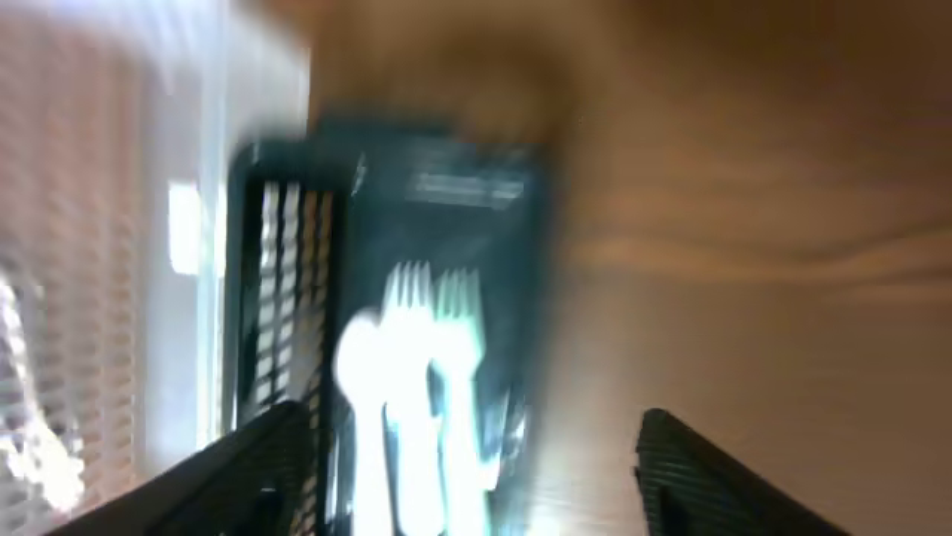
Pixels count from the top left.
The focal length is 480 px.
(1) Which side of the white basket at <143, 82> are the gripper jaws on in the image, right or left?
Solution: right
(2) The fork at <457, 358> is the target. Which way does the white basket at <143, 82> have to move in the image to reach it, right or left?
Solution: right
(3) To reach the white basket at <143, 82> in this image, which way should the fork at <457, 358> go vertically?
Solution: up
